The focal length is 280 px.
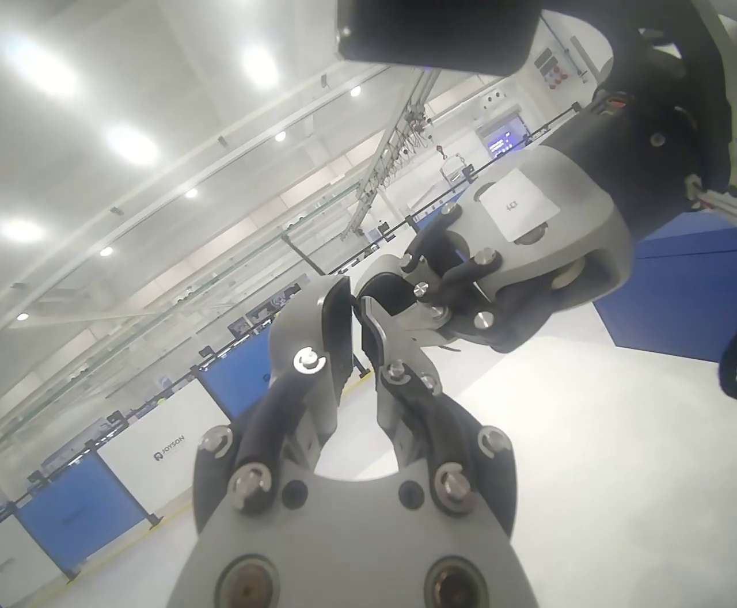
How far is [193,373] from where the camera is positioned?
2.918 m

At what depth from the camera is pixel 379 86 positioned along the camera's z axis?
5143mm

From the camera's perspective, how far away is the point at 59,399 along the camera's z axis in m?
4.574

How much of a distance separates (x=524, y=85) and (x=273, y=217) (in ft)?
16.841

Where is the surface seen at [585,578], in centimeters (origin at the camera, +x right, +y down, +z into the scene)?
(20.6, 24.9, 21.8)

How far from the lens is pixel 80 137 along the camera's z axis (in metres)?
2.859

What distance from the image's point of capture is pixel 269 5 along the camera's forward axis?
276.2 centimetres

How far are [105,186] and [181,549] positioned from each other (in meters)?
4.309

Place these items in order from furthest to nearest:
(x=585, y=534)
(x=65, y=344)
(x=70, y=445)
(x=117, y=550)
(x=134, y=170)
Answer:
(x=65, y=344) → (x=70, y=445) → (x=134, y=170) → (x=117, y=550) → (x=585, y=534)

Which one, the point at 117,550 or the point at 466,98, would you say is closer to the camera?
the point at 117,550

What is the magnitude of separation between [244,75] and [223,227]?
301.8cm

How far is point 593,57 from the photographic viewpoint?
112.16 inches

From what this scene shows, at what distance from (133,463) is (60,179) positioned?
3519 mm

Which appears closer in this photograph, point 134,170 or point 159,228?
point 134,170

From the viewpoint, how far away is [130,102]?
286.2cm

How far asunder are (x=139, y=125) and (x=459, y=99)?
587.1 cm

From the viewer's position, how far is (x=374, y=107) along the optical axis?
5596mm

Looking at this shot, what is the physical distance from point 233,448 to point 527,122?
7.111m

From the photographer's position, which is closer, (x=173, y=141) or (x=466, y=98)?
(x=173, y=141)

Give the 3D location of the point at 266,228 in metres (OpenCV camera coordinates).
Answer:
(-2.129, -1.750, 6.361)

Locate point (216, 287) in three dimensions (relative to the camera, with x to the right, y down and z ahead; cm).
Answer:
(-320.2, -36.5, 616.0)

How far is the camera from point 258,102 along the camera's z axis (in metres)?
3.725

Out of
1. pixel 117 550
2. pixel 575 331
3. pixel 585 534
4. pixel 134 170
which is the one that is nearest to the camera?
pixel 585 534
